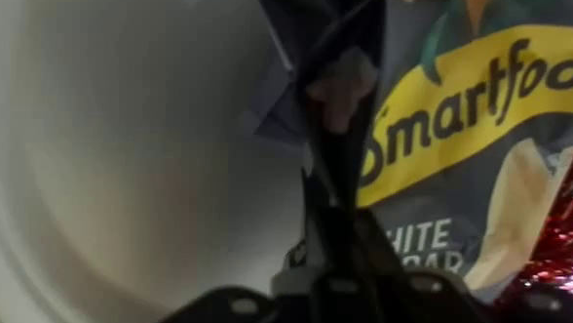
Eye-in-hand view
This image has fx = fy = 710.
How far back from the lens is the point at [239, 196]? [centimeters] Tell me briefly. 23.7 centimetres, roughly.
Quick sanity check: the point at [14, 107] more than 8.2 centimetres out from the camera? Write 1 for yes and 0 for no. 1
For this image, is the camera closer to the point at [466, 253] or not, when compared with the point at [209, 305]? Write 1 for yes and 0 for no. 0
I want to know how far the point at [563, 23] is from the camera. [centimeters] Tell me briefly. Estimated at 16.6 centimetres.
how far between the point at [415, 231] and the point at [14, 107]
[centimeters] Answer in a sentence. I get 10.5 centimetres.
